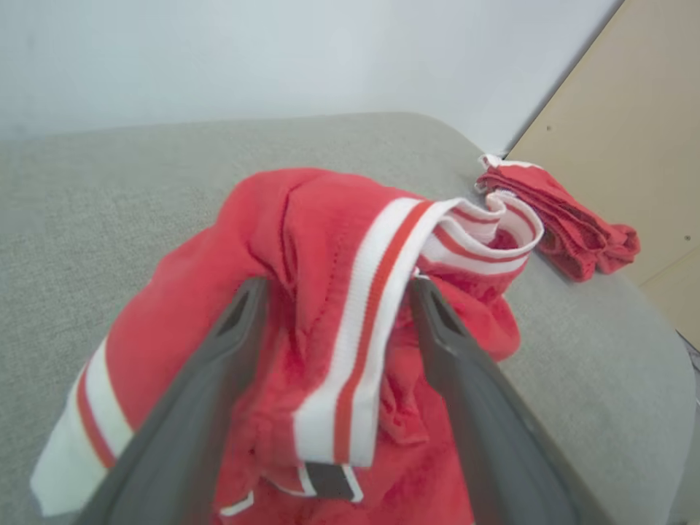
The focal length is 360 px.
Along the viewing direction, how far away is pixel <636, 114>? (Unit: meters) Approx. 0.883 m
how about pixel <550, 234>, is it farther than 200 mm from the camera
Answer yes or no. Yes
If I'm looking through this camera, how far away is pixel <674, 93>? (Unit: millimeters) Approx. 801 mm
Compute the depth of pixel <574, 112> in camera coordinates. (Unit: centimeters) Approx. 100.1 cm
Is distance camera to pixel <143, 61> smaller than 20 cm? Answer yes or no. No
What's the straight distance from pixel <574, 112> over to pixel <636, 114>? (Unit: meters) Approx. 0.153 m
